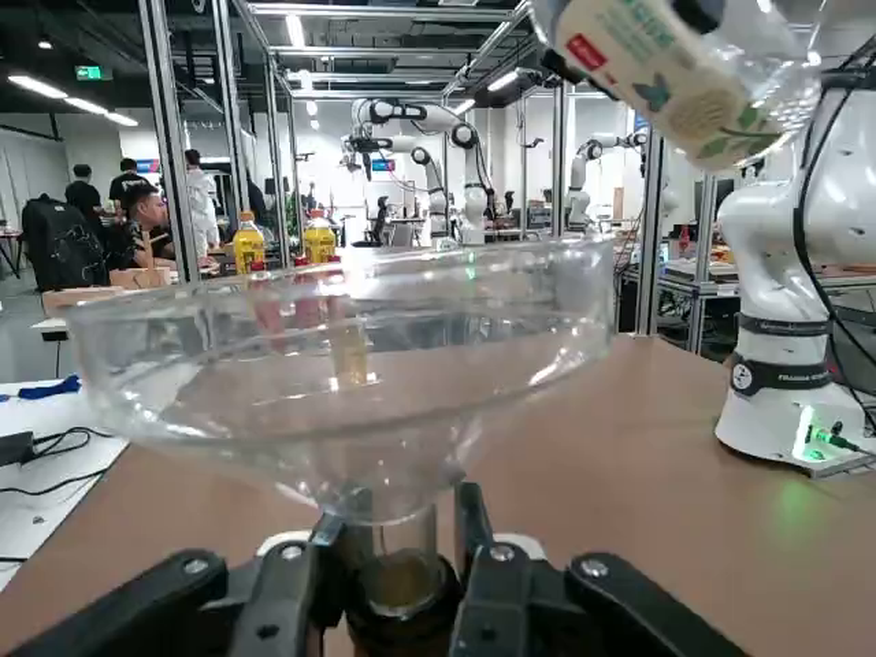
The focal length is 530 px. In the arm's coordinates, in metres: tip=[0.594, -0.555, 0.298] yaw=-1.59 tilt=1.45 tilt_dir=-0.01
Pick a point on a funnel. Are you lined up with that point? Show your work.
Funnel: pixel (341, 368)
Going straight down, the gripper lands at: (412, 508)
Error right in the image ~ -0.010 m
Error up in the image ~ -0.031 m, after correcting for the viewing angle (in raw pixels, the point is above the landing spot)
Image right, in the arm's axes = (cos(yaw), sin(yaw)) = (cos(-1.59), sin(-1.59)) = (-0.019, -1.000)
Image up, in the arm's axes = (-sin(yaw), cos(yaw)) = (1.000, -0.019)
Move = error right * image right + error up * image up = -0.010 * (-0.019, -1.000) + (-0.031) * (1.000, -0.019) = (-0.031, 0.011) m
Target = tip + move = (0.594, -0.555) + (-0.031, 0.011) = (0.563, -0.544) m
Distance to move = sqrt((-0.031)**2 + 0.011**2) = 0.033 m
Lined up (within 0.02 m)? 0.033 >= 0.02, so no
